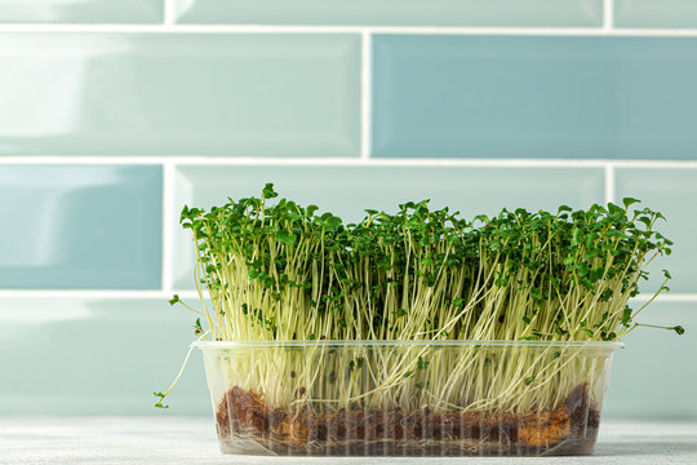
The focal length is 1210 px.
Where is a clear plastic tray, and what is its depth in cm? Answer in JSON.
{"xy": [408, 395], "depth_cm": 47.2}
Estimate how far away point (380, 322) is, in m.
0.49
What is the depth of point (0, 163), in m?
0.71
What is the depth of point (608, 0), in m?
0.72
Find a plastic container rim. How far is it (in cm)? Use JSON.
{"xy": [408, 344], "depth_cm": 47.1}
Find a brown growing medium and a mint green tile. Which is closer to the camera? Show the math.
Brown growing medium: at (409, 429), depth ~ 47.2 cm
Mint green tile: at (377, 190), depth ~ 70.3 cm
Comparison: 47.2 < 70.3
Answer: brown growing medium
